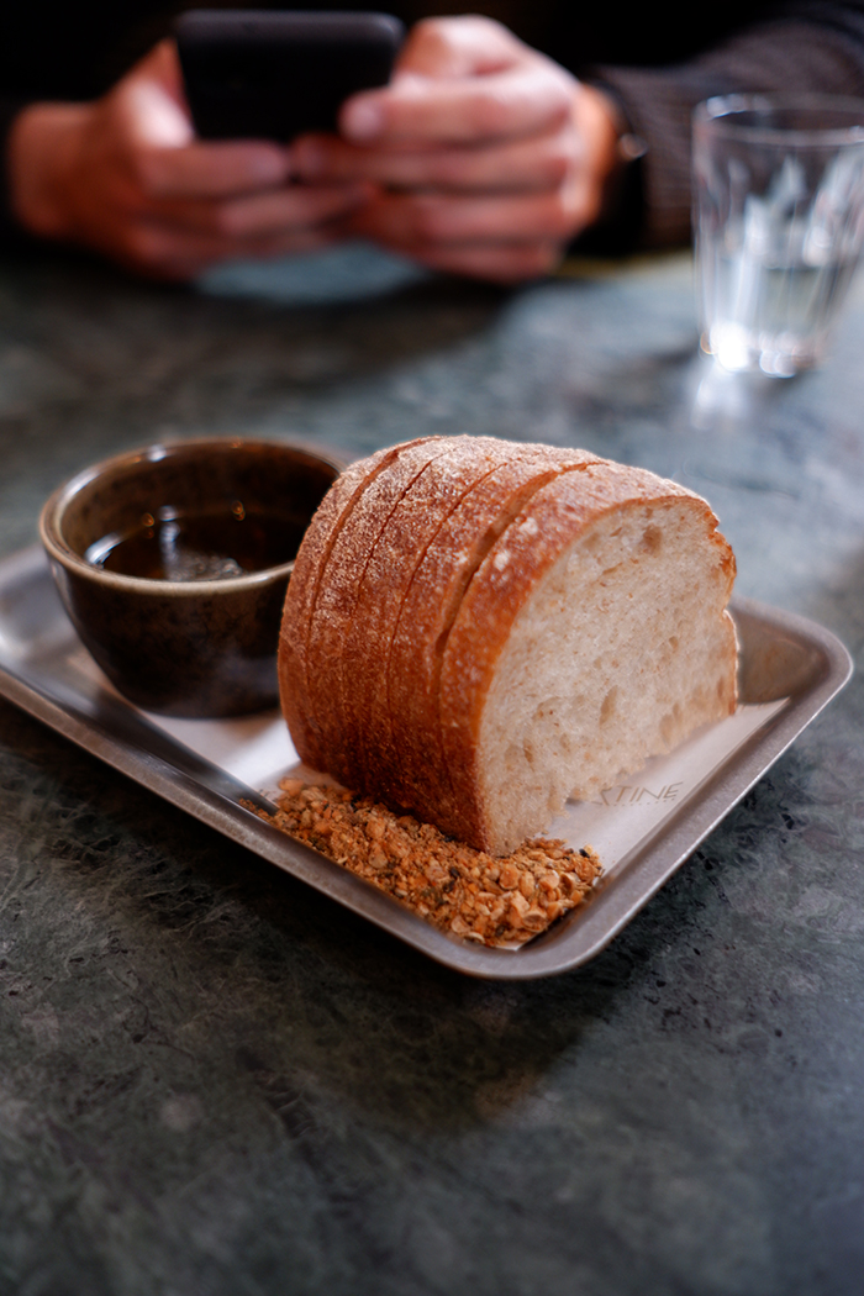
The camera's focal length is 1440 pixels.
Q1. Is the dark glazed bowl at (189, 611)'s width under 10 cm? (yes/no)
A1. yes

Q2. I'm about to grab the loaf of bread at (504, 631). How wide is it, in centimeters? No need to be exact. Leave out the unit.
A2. 11

